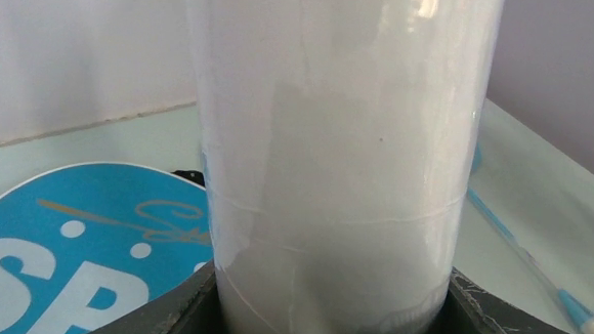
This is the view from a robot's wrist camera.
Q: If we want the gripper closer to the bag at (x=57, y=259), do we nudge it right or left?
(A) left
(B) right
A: (A)
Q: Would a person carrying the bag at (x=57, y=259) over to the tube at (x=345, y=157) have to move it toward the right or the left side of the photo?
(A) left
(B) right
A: (B)
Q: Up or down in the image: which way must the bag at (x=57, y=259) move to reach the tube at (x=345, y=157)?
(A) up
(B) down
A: (A)
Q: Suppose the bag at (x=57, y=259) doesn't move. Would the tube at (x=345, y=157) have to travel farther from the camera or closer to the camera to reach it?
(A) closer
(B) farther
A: (B)
